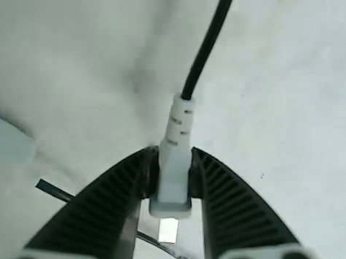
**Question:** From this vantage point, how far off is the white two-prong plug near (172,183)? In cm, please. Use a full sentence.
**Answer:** The distance from the camera to the white two-prong plug near (172,183) is 12.5 centimeters.

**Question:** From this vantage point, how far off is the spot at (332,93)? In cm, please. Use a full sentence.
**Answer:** The distance from the camera to the spot at (332,93) is 12.6 centimeters.

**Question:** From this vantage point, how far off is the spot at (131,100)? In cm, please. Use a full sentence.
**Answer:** The distance from the camera to the spot at (131,100) is 13.7 centimeters.

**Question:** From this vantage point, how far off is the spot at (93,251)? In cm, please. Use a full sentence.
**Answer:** The distance from the camera to the spot at (93,251) is 8.4 centimeters.

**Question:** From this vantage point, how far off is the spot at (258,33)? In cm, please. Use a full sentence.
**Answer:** The distance from the camera to the spot at (258,33) is 11.6 centimeters.

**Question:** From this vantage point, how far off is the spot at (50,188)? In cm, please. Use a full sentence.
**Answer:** The distance from the camera to the spot at (50,188) is 15.4 centimeters.

